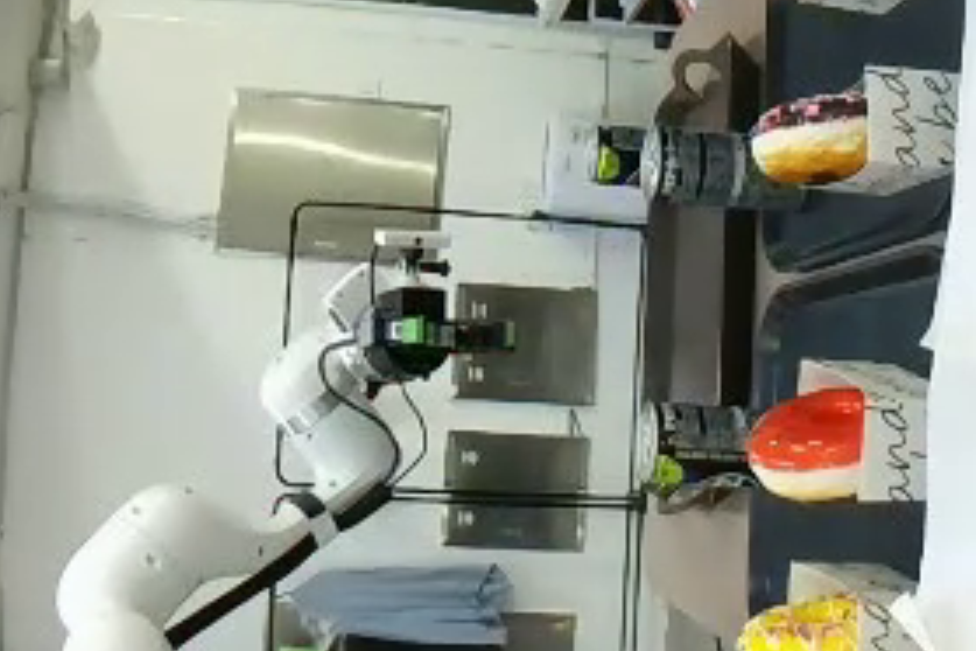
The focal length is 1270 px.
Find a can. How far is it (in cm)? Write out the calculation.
Position in the image: (690, 439)
Opposite edges: (692, 404), (692, 502)
Size in pixels = 502 − 404 = 98 px
Real size ≈ 8.1 cm
Depth = focal length × real size ÷ size in pixels = 1270 × 8.1 ÷ 98 = 105.0 cm
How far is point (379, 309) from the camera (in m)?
1.205
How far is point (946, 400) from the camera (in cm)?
53.5
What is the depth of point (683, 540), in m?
1.052
